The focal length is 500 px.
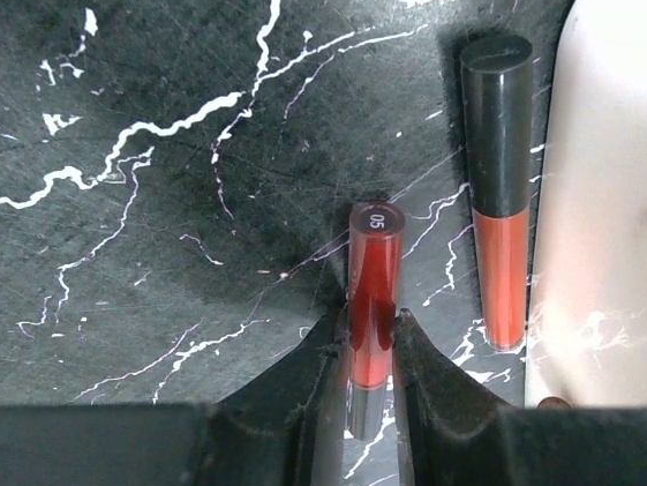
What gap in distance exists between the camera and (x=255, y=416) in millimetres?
71

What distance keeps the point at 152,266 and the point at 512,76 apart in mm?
90

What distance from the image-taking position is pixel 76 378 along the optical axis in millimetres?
148

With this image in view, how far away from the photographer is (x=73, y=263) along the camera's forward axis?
0.118 metres

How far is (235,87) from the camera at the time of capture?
0.312ft

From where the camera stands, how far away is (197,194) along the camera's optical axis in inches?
4.35

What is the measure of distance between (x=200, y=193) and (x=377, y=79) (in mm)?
44

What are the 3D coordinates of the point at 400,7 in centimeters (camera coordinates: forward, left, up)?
(8.9, -1.4, 4.2)

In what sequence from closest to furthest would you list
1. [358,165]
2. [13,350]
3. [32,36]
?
1. [32,36]
2. [358,165]
3. [13,350]

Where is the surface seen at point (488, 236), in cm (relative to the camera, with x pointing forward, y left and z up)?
(12.1, -4.1, 0.2)

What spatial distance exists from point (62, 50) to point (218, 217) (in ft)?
0.143

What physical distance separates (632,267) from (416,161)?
0.052 m

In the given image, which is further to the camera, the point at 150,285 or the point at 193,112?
the point at 150,285

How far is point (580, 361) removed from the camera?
14.1cm

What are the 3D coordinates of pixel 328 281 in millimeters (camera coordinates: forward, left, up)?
(137, -2, -10)

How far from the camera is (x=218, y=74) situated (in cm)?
9.3

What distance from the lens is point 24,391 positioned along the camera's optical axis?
0.485ft

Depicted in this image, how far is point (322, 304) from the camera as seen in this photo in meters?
0.144

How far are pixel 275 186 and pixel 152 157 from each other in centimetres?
2.5

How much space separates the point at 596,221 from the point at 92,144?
105 millimetres

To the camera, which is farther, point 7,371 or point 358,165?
point 7,371

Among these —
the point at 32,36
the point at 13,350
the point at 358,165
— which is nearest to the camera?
the point at 32,36

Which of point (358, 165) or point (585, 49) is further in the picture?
point (358, 165)
